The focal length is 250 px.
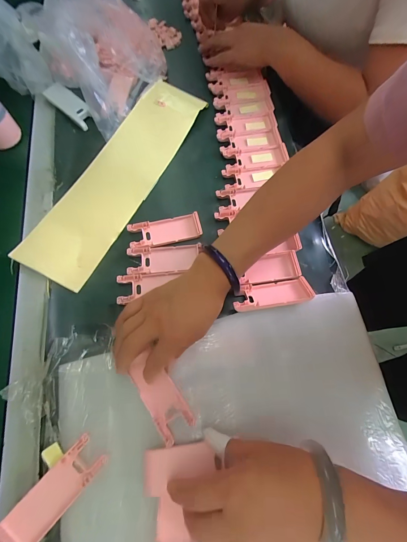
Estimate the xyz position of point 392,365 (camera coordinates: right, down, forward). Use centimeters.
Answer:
(43.2, 21.5, 58.3)

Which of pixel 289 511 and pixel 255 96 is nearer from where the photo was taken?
pixel 289 511

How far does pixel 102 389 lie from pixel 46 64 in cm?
55.3

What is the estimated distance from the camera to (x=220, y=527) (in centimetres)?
20.0

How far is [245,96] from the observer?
483 millimetres

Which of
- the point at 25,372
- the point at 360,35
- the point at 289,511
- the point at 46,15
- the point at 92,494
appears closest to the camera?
the point at 289,511

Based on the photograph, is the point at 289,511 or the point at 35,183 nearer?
the point at 289,511

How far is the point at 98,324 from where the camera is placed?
33.3cm

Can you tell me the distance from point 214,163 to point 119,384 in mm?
364

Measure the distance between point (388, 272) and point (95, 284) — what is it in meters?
0.513

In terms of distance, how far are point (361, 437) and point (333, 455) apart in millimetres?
41

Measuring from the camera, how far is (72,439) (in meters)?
0.270

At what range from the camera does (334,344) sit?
13.19 inches

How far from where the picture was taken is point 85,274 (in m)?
0.353

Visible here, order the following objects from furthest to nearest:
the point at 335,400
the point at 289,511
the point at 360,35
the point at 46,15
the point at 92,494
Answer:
the point at 360,35 > the point at 46,15 > the point at 335,400 > the point at 92,494 > the point at 289,511

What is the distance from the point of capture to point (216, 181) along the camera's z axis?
0.421 metres

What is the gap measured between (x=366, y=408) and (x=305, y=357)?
0.088m

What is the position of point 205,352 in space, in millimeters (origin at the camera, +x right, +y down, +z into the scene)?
(3, 103, 321)

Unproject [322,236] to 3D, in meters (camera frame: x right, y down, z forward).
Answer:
(0.182, -0.053, 0.388)

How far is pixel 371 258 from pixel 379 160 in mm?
307

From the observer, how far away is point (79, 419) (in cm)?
27.8

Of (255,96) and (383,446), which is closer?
(383,446)

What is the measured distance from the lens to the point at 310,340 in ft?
1.107
